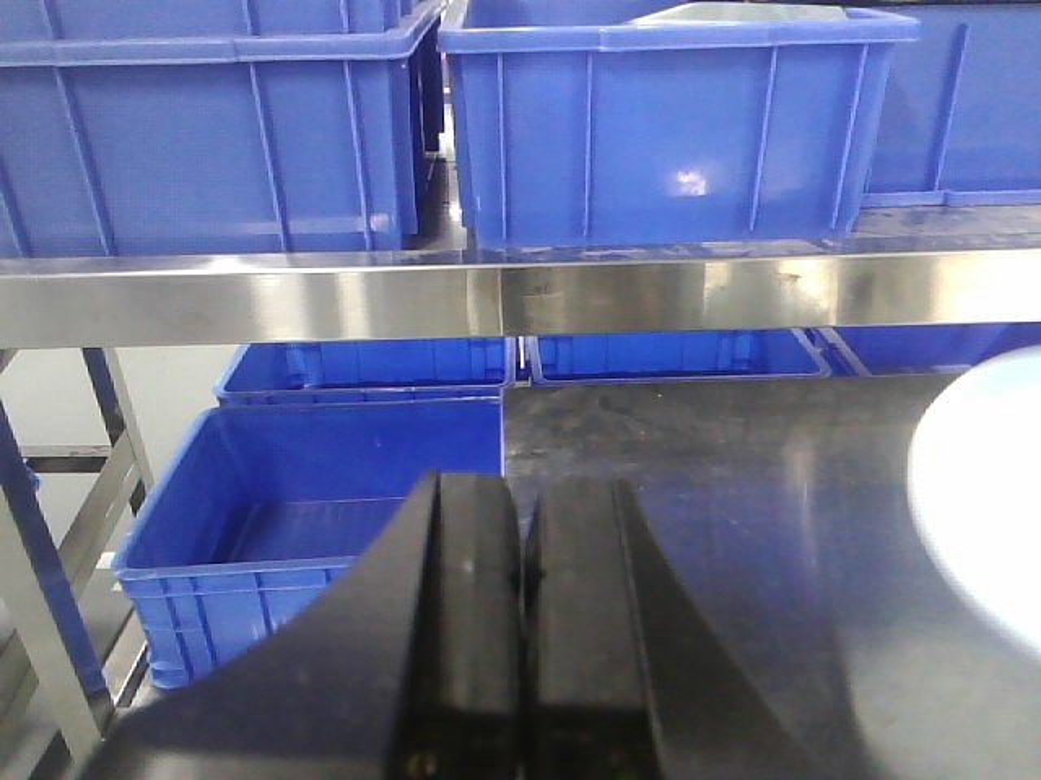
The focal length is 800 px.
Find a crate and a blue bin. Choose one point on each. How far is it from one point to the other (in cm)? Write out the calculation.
Crate: at (609, 130), depth ~ 61.2 cm
Blue bin: at (706, 353), depth ~ 138.0 cm
Gap in the image plane ~ 31.8 cm
Depth gap = 138.0 - 61.2 = 76.8 cm
Straight-line distance = sqrt(gap in the image plane**2 + depth gap**2) = sqrt(31.8**2 + 76.8**2) = 83.1 cm
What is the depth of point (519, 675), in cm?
8.2
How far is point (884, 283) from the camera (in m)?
0.60
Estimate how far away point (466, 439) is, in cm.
116.0
